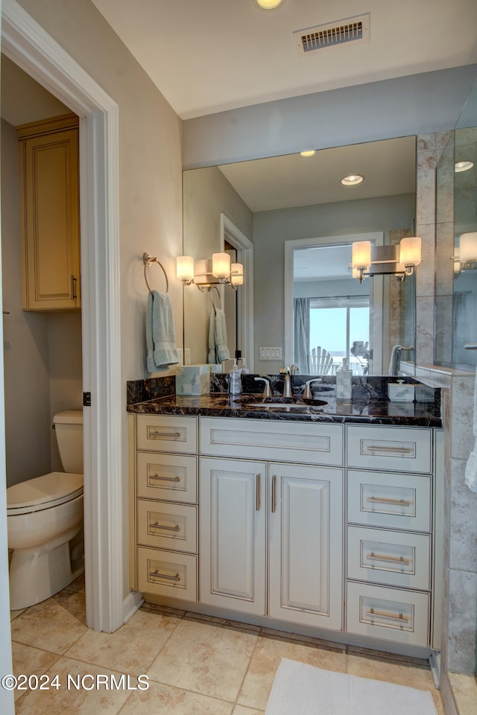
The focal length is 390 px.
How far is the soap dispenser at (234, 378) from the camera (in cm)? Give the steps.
Opposite edges: (235, 360), (235, 396)
Actual span ≈ 20.6 cm
Span in the image = 396 − 360 = 36 px
Depth = focal length × actual span ÷ span in the image = 390 × 20.6 ÷ 36 = 223.2 cm
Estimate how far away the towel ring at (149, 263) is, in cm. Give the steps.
Opposite edges: (146, 252), (149, 291)
Actual span ≈ 19.2 cm
Span in the image = √((149 − 146)² + (291 − 252)²) = 39 px
Depth = focal length × actual span ÷ span in the image = 390 × 19.2 ÷ 39 = 192.0 cm
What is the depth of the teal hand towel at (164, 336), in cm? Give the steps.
Opposite edges: (155, 289), (158, 372)
Actual span ≈ 39.9 cm
Span in the image = √((158 − 155)² + (372 − 289)²) = 83 px
Depth = focal length × actual span ÷ span in the image = 390 × 39.9 ÷ 83 = 187.5 cm
